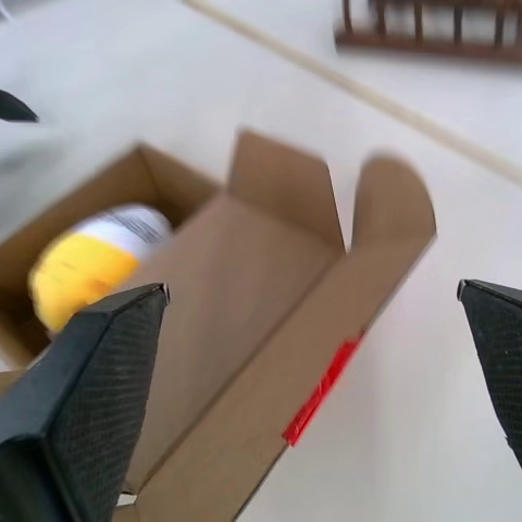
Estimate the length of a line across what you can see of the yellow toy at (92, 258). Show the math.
Real size: about 8.9 cm
Opposite edges: (33, 302), (157, 211)
Apparent size = sqrt((157 - 33)^2 + (302 - 211)^2) = 154 px
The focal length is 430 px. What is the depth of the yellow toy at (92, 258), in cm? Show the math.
Depth = focal length * real size / apparent size = 430 * 8.9 / 154 = 24.9 cm
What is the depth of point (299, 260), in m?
0.25
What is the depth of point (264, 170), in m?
0.25
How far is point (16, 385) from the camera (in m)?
0.06
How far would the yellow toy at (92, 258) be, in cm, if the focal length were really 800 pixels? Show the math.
Depth = focal length * real size / apparent size = 800 * 8.9 / 154 = 46.2 cm
